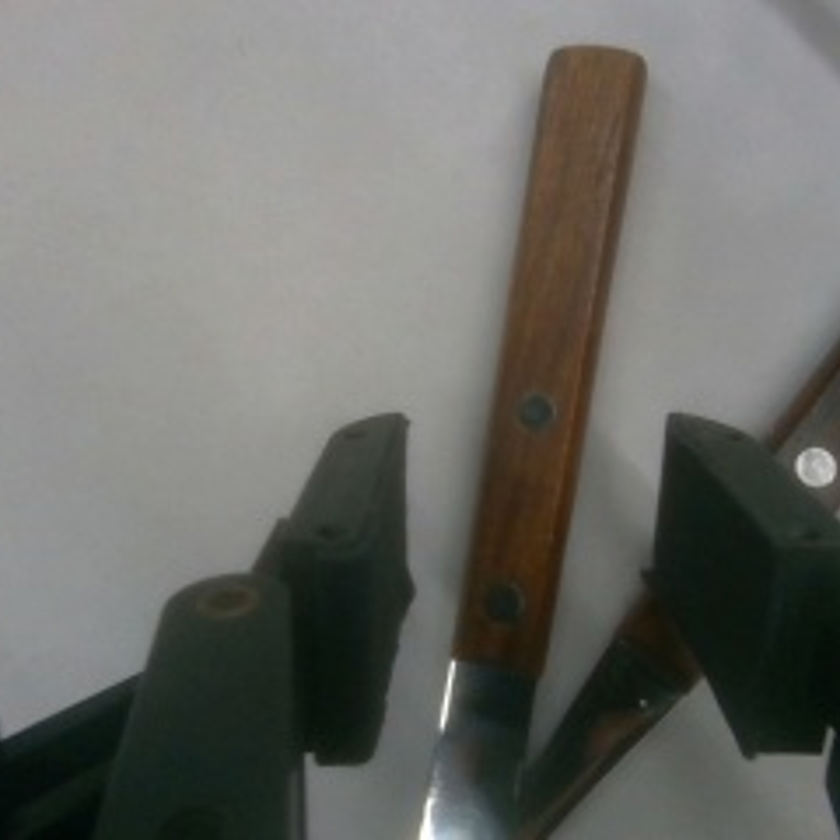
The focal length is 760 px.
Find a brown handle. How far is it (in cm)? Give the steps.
Position in the image: (596, 78)
Edge pixels: (499, 666), (599, 51)
Size in pixels = sqrt((599 - 499)**2 + (666 - 51)**2) = 623 px
Physical size ~ 9.6 cm
Distance from the camera = focal length * physical size / size in pixels = 760 * 9.6 / 623 = 11.7 cm
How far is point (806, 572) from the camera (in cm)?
6.8
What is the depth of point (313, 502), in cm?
7.8
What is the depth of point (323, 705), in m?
0.07
